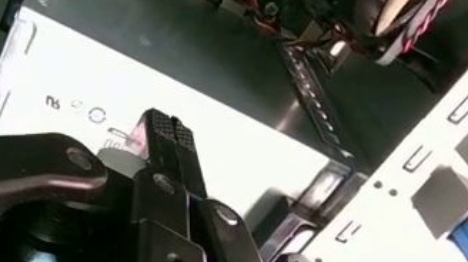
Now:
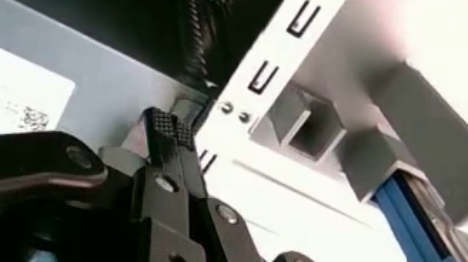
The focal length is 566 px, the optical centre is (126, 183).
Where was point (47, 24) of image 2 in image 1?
[209, 105]
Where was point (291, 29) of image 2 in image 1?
[450, 118]
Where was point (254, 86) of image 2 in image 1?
[408, 166]
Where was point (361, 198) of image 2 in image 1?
[438, 236]
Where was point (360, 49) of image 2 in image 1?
hidden
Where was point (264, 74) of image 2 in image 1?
[418, 157]
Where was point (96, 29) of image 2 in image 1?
[247, 105]
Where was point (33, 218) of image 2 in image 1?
on the gripper
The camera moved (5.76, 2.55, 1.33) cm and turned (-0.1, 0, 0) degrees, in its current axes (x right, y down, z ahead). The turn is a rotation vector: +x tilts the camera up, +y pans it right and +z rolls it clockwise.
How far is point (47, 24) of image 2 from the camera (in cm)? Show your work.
Same point in image 1: (209, 105)
Lens distortion: small
With the camera's turn undone = (209, 105) rotated by (0.1, 0, 0) degrees = (209, 104)
Disparity in x = 209 − 47 = 162 px
Pixels from centre = 209 − 126 = 83 px
Depth = (focal length × move right − pixels from centre × move ahead) ÷ disparity = (566 × 5.76 − 83 × 1.33) ÷ 162 = (3260.16 − 110.39) ÷ 162 = 3149.77 ÷ 162 = 19.4 cm
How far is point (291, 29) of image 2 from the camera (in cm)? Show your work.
Same point in image 1: (450, 118)
Lens distortion: small
With the camera's turn undone = (450, 118) rotated by (0.1, 0, 0) degrees = (450, 117)
Disparity in x = 450 − 291 = 159 px
Pixels from centre = 450 − 126 = 324 px
Depth = (focal length × move right − pixels from centre × move ahead) ÷ disparity = (566 × 5.76 − 324 × 1.33) ÷ 159 = (3260.16 − 430.92) ÷ 159 = 2829.24 ÷ 159 = 17.8 cm
